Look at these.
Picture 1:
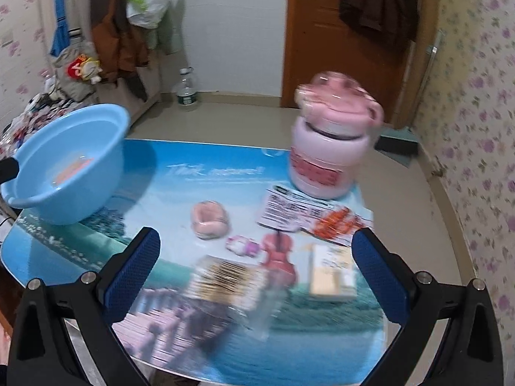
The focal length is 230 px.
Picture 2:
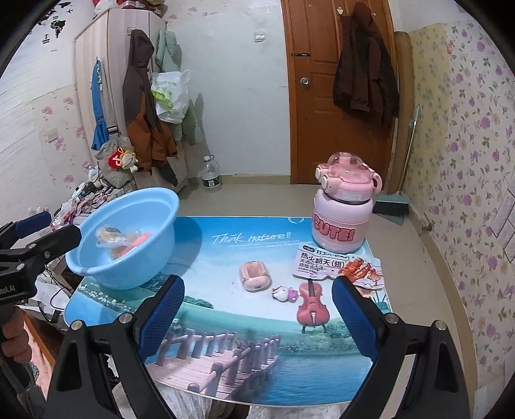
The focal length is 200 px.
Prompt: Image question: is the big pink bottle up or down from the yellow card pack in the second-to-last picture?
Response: up

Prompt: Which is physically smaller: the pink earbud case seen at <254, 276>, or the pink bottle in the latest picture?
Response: pink earbud case

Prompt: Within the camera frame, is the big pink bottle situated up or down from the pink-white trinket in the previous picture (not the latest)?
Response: up

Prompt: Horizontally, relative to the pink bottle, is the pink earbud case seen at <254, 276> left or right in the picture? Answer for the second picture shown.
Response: left

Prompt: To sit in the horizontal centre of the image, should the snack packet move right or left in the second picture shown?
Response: left

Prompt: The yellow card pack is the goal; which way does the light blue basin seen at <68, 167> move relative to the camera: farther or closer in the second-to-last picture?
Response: closer

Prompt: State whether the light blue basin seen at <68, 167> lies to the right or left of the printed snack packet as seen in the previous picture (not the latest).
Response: left

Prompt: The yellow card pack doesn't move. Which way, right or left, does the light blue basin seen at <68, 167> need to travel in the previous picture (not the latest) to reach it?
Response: right

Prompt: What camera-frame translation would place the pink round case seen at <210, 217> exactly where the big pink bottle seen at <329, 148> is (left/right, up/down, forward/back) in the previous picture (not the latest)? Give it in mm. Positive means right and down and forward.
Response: [138, -79, 2]

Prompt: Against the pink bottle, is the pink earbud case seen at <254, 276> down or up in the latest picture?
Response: down

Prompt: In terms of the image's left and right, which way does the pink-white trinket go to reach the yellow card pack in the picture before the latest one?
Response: right

